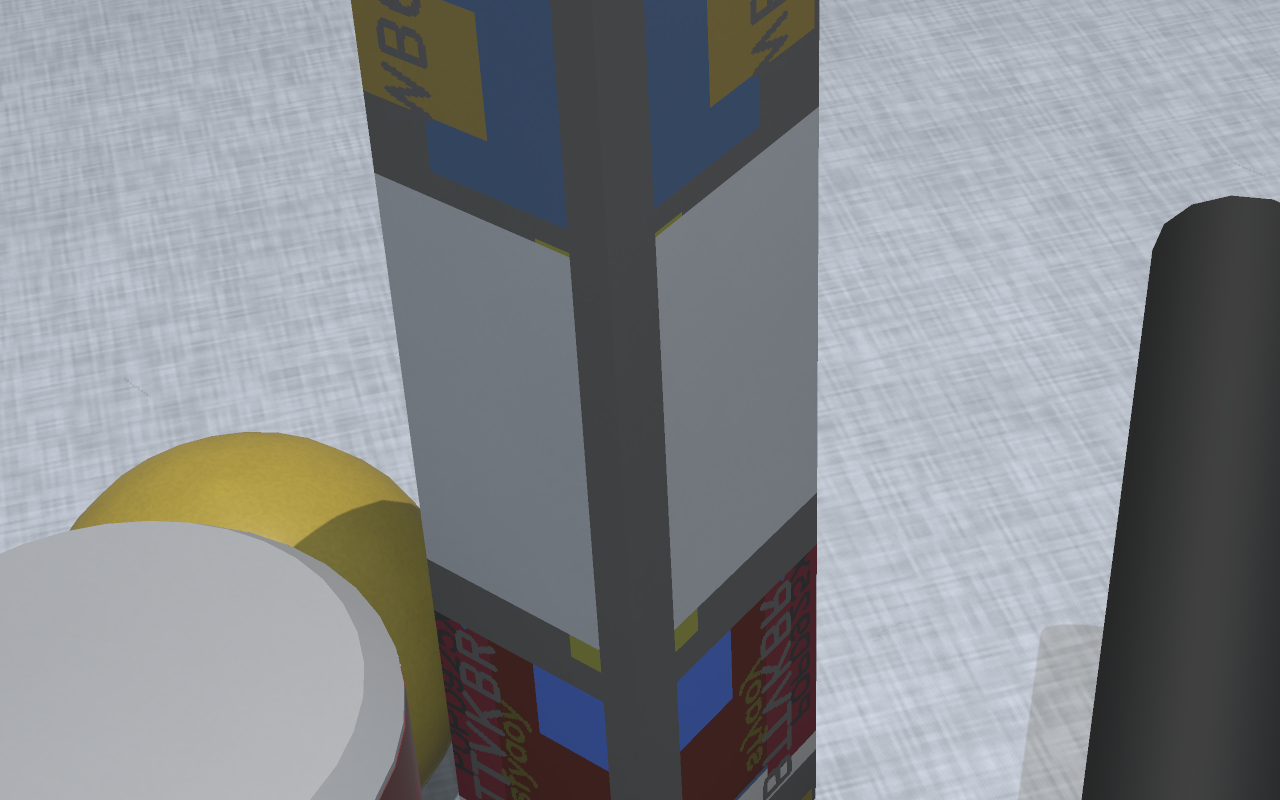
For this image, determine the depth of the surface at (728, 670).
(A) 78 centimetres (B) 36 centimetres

B

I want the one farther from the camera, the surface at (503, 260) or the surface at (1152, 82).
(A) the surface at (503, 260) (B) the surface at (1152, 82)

B

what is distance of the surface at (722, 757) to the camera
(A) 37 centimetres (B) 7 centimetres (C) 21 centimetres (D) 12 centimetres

A

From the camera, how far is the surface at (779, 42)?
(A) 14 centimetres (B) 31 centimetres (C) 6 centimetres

B

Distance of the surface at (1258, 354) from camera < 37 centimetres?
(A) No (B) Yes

B

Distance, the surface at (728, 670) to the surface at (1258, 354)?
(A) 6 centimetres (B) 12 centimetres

B

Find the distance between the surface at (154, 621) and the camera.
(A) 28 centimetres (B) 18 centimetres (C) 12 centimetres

A

